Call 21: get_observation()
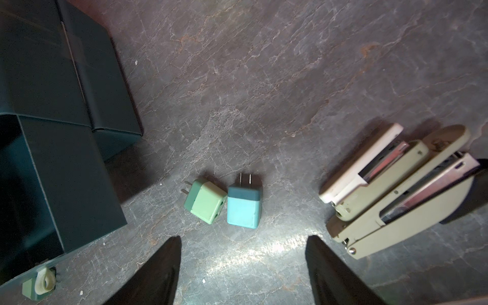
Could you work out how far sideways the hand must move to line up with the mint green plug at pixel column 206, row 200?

Roughly 4.7 centimetres to the left.

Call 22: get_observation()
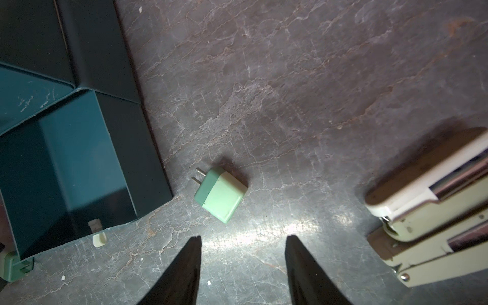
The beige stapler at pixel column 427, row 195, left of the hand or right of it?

Going by the photo, right.

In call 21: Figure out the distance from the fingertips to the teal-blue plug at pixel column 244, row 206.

About 11.3 centimetres.

